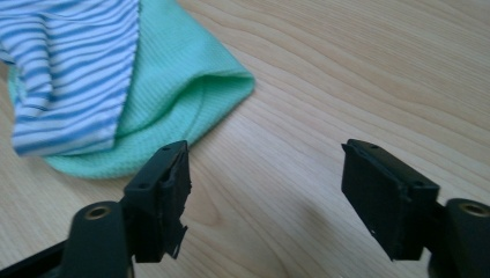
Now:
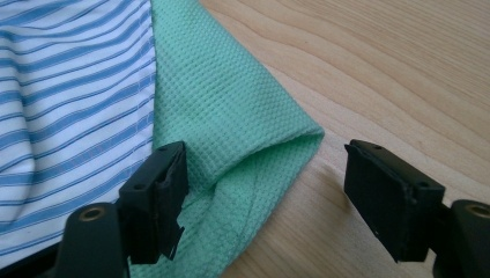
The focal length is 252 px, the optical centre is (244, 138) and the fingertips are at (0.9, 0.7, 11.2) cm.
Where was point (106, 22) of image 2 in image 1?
[109, 12]
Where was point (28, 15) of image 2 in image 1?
[56, 8]
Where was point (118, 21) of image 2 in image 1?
[116, 11]
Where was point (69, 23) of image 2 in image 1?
[83, 13]
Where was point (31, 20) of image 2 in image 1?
[58, 11]
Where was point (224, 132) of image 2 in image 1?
[180, 70]
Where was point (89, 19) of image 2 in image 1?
[97, 10]
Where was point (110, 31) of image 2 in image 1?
[110, 17]
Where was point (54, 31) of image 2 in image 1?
[73, 18]
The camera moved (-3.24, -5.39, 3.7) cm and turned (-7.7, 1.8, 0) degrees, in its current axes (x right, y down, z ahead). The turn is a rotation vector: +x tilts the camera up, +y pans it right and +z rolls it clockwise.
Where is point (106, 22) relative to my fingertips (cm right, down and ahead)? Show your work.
Match in image 1: (109, 12)
Lens distortion: small
Without the rotation = (109, 12) rotated by (7.7, -1.8, 0) degrees = (87, -37)
Parallax in y = -37 - 22 = -59 px
Pixels from centre = -37 - 138 = -175 px
Depth = (focal length * move down - pixels from centre * move ahead) / parallax = (252 * (-5.39) - (-175) * 3.7) / (-59) = (-1358.28 - (-647.5)) / (-59) = -710.78 / (-59) = 12.0 cm
Right of the camera = (x - centre x) * depth / focal length = (106 - 244) * 12.0 / 252 = -6.6 cm
Down from the camera = (y - centre y) * depth / focal length = (22 - 138) * 12.0 / 252 = -5.5 cm
Offset = (right, down, depth) - fingertips = (-6.6, -5.5, 12.0) - (0.9, 0.7, 11.2) = (-7.5, -6.2, 0.8) cm
Between the fingers? no
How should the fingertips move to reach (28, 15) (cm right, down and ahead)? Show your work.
Match in image 1: (56, 8)
Lens distortion: small
Without the rotation = (56, 8) rotated by (7.7, -1.8, 0) degrees = (26, -43)
Parallax in y = -43 - 15 = -58 px
Pixels from centre = -43 - 138 = -181 px
Depth = (focal length * move down - pixels from centre * move ahead) / parallax = (252 * (-5.39) - (-181) * 3.7) / (-58) = (-1358.28 - (-669.7)) / (-58) = -688.58 / (-58) = 11.9 cm
Right of the camera = (x - centre x) * depth / focal length = (28 - 244) * 11.9 / 252 = -10.2 cm
Down from the camera = (y - centre y) * depth / focal length = (15 - 138) * 11.9 / 252 = -5.8 cm
Offset = (right, down, depth) - fingertips = (-10.2, -5.8, 11.9) - (0.9, 0.7, 11.2) = (-11.1, -6.5, 0.7) cm
Between the fingers? no
